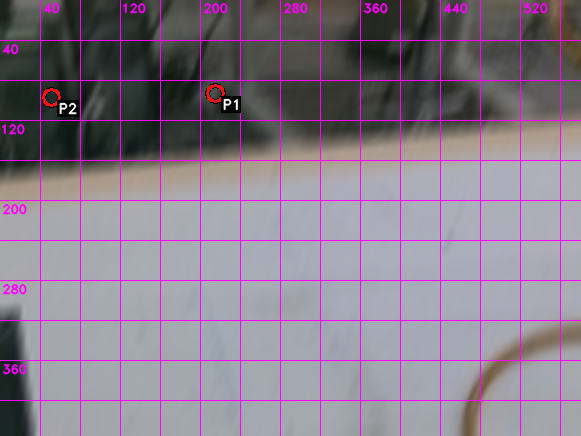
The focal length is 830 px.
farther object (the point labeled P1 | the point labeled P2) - the point labeled P1
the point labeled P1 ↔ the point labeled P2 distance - 0.63 meters
